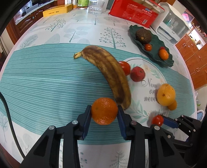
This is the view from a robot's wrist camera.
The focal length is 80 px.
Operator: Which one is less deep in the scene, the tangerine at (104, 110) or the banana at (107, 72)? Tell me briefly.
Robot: The tangerine is in front.
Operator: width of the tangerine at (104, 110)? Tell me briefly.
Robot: I'd say 0.037 meters.
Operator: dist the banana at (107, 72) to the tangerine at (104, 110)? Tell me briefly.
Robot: 0.062 meters
